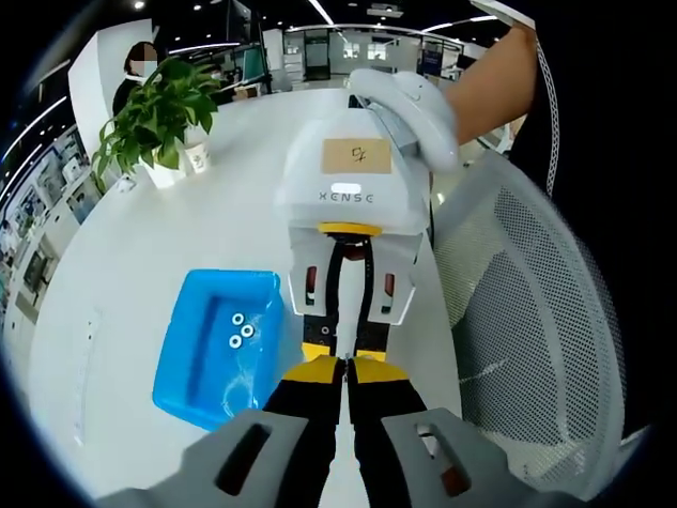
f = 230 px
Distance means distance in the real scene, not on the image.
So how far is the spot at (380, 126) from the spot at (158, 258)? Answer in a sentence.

A string stretched from the spot at (380, 126) to the spot at (158, 258) would measure 41.6cm.

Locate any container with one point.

(205, 351)

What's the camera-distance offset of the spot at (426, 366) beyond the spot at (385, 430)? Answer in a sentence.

The depth of the spot at (426, 366) minus the depth of the spot at (385, 430) comes out to 15.9cm.

